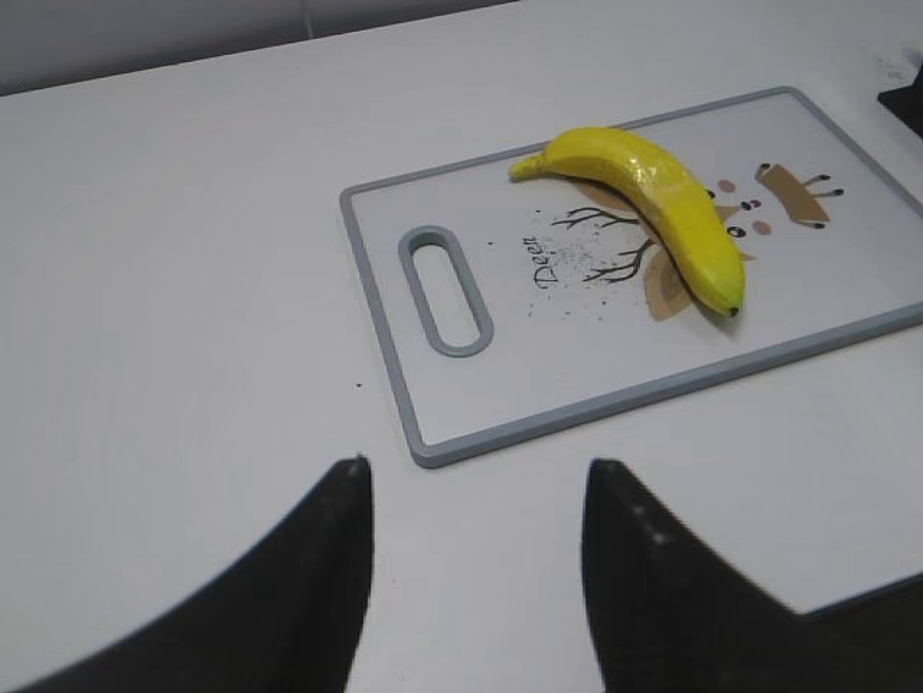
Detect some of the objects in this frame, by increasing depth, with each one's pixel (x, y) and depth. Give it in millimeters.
- black object: [887, 622]; 323 mm
- white cutting board: [587, 328]; 416 mm
- yellow banana: [682, 214]; 432 mm

